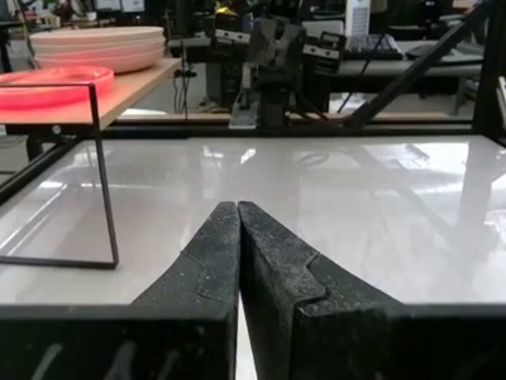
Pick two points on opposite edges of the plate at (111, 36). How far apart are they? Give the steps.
Actual size ≈ 17.9 cm
Opposite edges: (32, 40), (162, 32)
Apparent size = √((162 − 32)² + (40 − 32)²) = 130 px
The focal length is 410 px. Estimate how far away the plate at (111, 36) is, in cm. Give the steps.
Depth = focal length × actual size ÷ apparent size = 410 × 17.9 ÷ 130 = 56.5 cm
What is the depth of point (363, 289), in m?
0.062
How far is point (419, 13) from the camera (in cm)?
308.7
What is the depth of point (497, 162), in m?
0.575
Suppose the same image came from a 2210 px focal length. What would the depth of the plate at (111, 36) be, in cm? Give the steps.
Depth = focal length × actual size ÷ apparent size = 2210 × 17.9 ÷ 130 = 304.3 cm
